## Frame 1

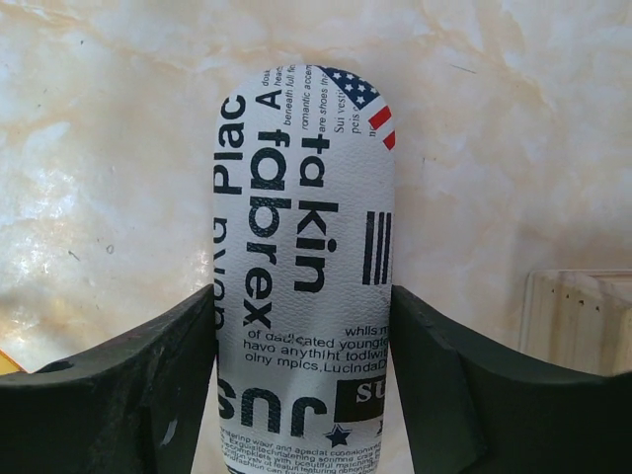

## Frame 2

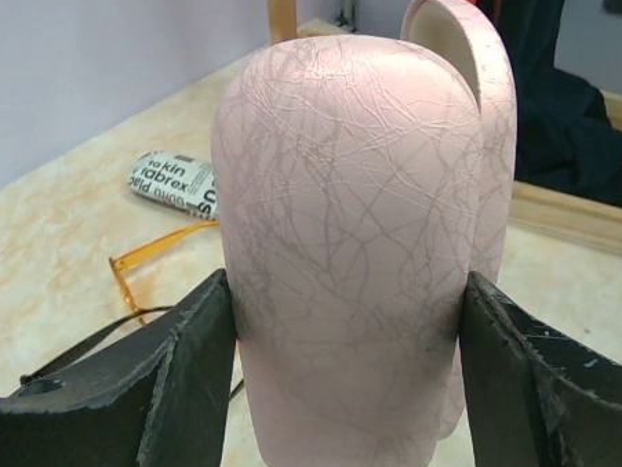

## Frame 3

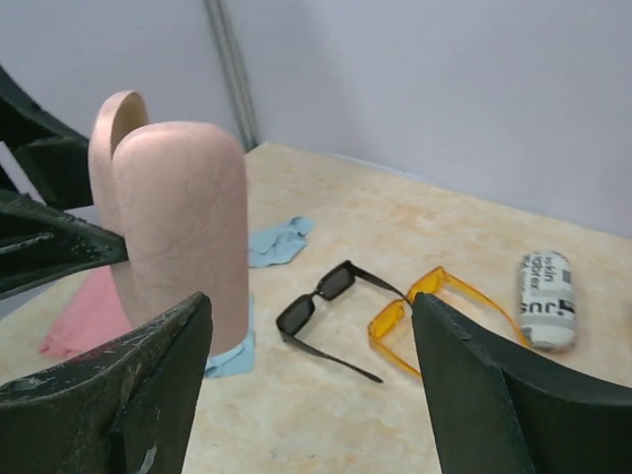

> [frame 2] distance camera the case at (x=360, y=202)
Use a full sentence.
The distance from the camera to the case at (x=360, y=202) is 10.8 centimetres.
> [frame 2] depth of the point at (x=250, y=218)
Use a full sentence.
The range from the camera to the point at (x=250, y=218) is 11.7 centimetres.
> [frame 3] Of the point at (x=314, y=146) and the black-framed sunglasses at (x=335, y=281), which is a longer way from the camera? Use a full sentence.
Of the point at (x=314, y=146) and the black-framed sunglasses at (x=335, y=281), the more distant from the viewpoint is the point at (x=314, y=146).
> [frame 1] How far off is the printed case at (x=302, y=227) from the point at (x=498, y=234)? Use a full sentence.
The direct distance between the point at (x=498, y=234) and the printed case at (x=302, y=227) works out to 9.2 centimetres.
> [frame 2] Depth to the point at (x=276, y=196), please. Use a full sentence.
The z-distance from the camera to the point at (x=276, y=196) is 11.1 centimetres.
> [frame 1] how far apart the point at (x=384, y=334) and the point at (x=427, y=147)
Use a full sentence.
The straight-line distance between the point at (x=384, y=334) and the point at (x=427, y=147) is 7.6 centimetres.
